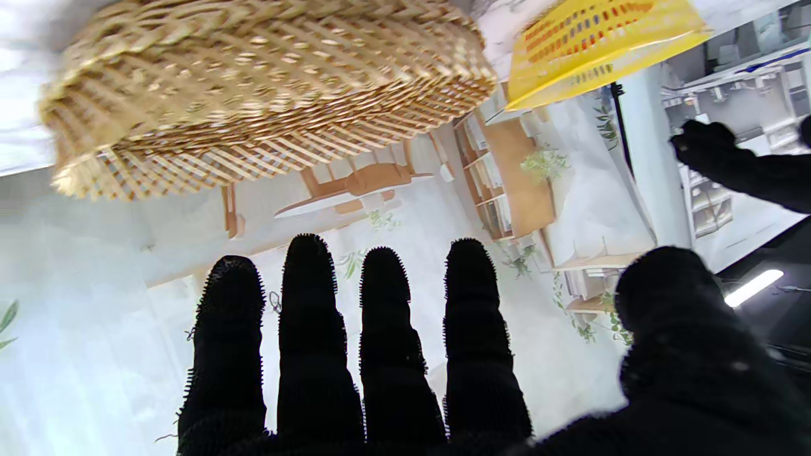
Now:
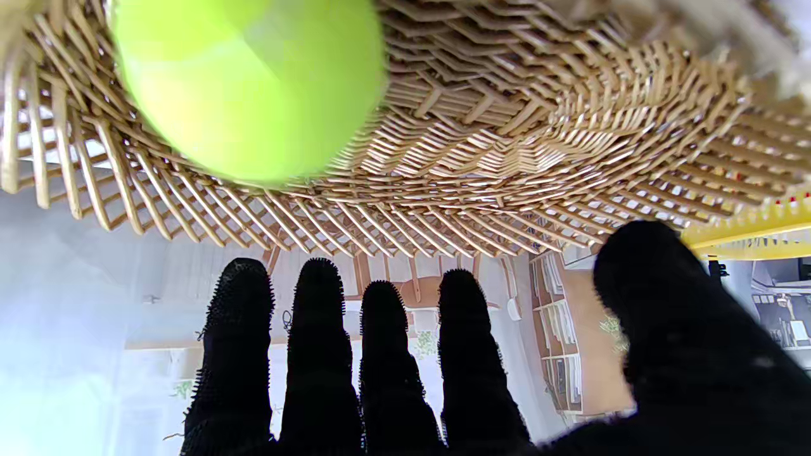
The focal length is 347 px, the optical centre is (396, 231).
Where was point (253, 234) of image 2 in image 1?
[213, 178]
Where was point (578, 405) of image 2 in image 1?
[510, 231]
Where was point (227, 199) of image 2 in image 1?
[185, 161]
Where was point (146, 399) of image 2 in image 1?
[181, 315]
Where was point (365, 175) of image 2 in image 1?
[275, 115]
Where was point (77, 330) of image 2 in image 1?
[103, 286]
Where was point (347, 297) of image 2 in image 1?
[304, 202]
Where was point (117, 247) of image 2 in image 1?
[98, 217]
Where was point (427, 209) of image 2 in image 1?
[328, 126]
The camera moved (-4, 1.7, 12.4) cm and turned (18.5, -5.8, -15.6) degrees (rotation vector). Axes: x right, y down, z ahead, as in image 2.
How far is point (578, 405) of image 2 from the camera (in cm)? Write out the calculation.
Match in image 1: (510, 231)
Lens distortion: small
Without the rotation = (510, 231) rotated by (-18.5, 5.8, 15.6) degrees = (539, 389)
Shift in x = 539 - 578 = -39 px
Pixels from centre = 539 - 396 = 143 px
Depth = (focal length × move right - pixels from centre × move ahead) / shift = (347 × (-4) - 143 × 12.4) / (-39) = (-1388 - 1773.2) / (-39) = -3161.2 / (-39) = 81.1 cm
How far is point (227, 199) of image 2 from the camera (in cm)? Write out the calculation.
Match in image 1: (185, 161)
Lens distortion: small
Without the rotation = (185, 161) rotated by (-18.5, 5.8, 15.6) degrees = (246, 228)
Shift in y = 228 - 199 = 29 px
Pixels from centre = 228 - 231 = -3 px
Depth = (focal length × move down - pixels from centre × move ahead) / shift = (347 × 1.7 - (-3) × 12.4) / 29 = (589.9 - (-37.2)) / 29 = 627.1 / 29 = 21.6 cm
